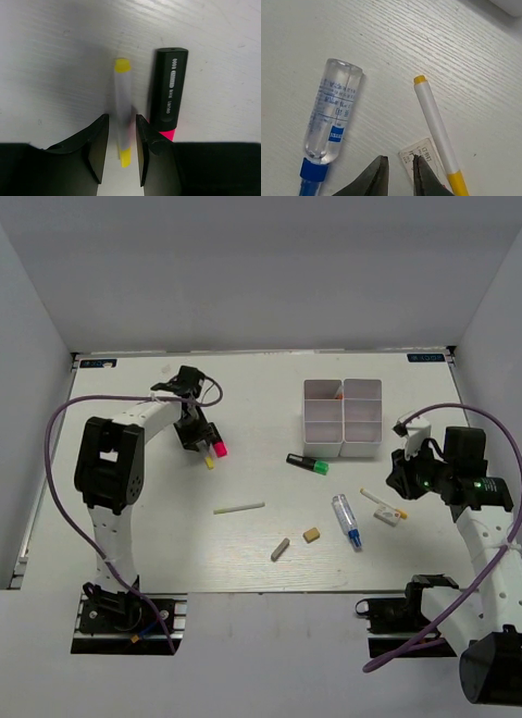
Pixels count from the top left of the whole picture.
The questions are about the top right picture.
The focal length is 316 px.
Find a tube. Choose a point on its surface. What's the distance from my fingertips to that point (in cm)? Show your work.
Where the fingertips would meet: pixel (400, 162), depth ≈ 14.9 cm
Tube: pixel (332, 111), depth ≈ 26.5 cm
Forward = object depth - fingertip depth = 26.5 - 14.9 = 11.6 cm
Right of the fingertips ≈ -6.3 cm
Down from the fingertips ≈ -3.0 cm
Total distance = √(forward² + right² + down²) = √(11.6² + (-6.3)² + (-3.0)²) = 13.5 cm
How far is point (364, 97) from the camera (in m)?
0.29
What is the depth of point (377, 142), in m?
0.29
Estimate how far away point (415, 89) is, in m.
0.29
